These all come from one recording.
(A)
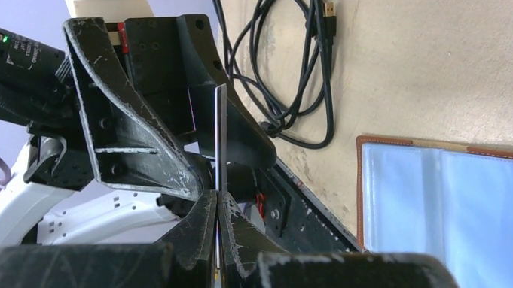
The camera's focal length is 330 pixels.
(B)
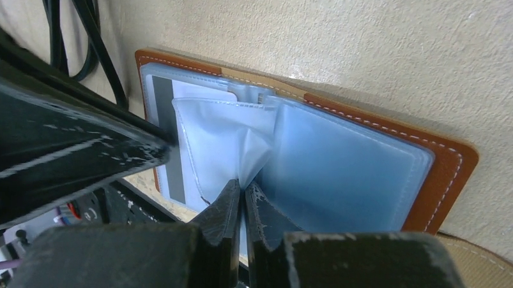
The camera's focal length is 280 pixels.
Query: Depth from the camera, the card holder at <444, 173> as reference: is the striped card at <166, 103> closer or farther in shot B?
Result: Farther
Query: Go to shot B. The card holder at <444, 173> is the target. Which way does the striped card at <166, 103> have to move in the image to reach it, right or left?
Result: Right
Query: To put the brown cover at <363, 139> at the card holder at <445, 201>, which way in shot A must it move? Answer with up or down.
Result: Down
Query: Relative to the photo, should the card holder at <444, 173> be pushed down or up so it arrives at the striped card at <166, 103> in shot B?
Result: Up
